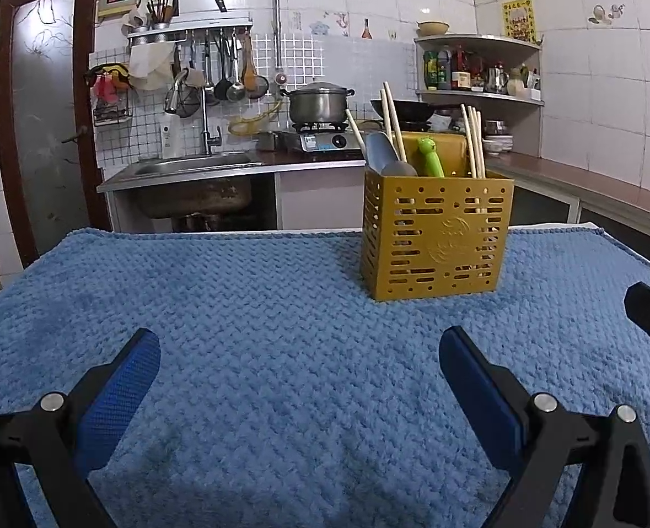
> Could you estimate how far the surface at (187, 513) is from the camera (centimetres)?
14.0 cm
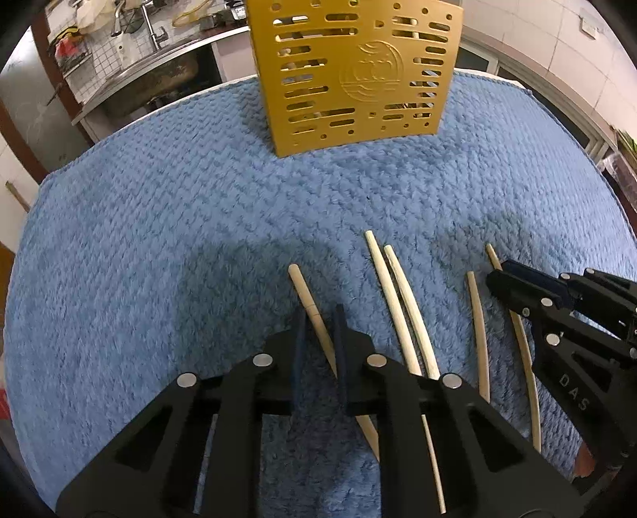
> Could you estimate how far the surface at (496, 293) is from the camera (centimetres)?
11.9 cm
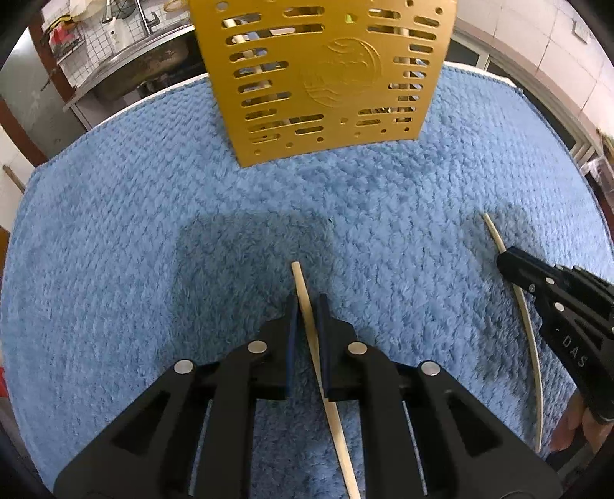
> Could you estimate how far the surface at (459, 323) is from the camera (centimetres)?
11.4 cm
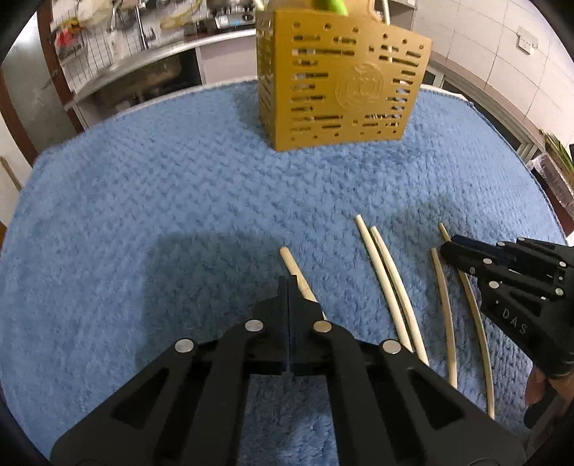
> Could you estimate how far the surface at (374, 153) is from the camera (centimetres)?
20.2 cm
